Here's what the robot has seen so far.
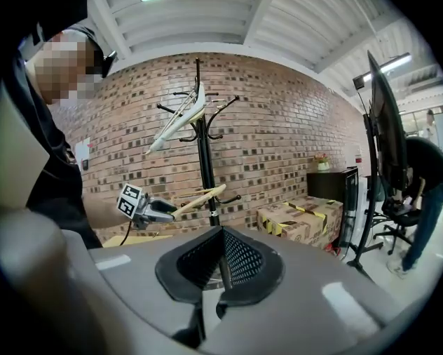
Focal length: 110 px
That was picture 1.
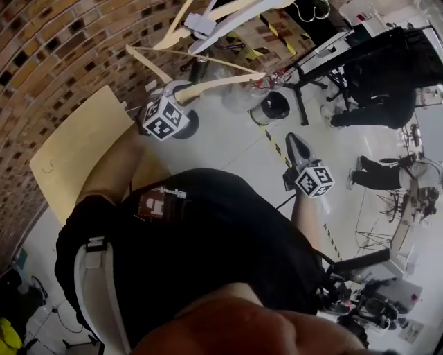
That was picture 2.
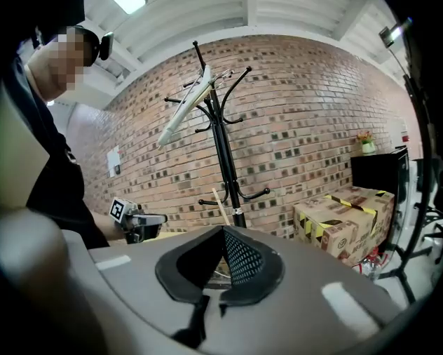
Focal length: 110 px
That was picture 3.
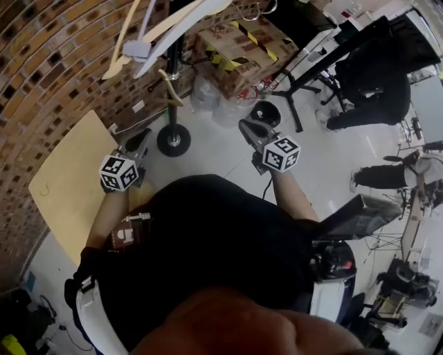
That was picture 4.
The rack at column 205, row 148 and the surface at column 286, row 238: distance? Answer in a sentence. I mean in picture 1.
The 3D distance between the rack at column 205, row 148 and the surface at column 286, row 238 comes to 0.619 m.
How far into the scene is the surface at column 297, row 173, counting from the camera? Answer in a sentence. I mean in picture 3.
In camera coordinates, the surface at column 297, row 173 has a depth of 0.614 m.
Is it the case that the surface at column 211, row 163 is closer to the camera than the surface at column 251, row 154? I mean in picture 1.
Yep.
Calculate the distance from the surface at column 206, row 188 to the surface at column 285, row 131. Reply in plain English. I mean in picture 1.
Straight-line distance, the surface at column 206, row 188 to the surface at column 285, row 131: 0.908 m.
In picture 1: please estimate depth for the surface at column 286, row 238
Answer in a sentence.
From the lens, the surface at column 286, row 238 is about 0.469 m away.
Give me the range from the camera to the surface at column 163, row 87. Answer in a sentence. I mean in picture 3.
The surface at column 163, row 87 is at a depth of 0.721 m.
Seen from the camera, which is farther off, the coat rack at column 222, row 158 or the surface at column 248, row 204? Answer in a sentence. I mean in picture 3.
Between the coat rack at column 222, row 158 and the surface at column 248, row 204, the more distant from the lens is the surface at column 248, row 204.
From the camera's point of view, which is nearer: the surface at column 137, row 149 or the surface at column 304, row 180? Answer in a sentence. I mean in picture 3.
Looking at the surface at column 137, row 149 and the surface at column 304, row 180, the camera sits closer to the surface at column 304, row 180.
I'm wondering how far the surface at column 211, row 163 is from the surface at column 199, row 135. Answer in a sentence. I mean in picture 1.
From the surface at column 199, row 135 to the surface at column 211, row 163 it is 0.142 m.
